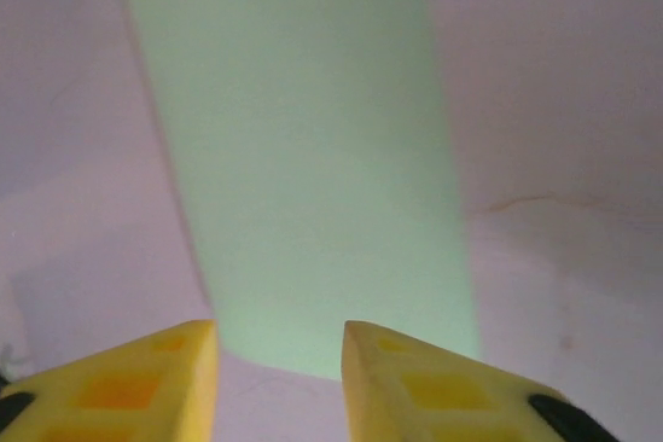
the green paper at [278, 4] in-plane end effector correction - Left by 1 mm; up by 56 mm
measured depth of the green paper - 124 mm
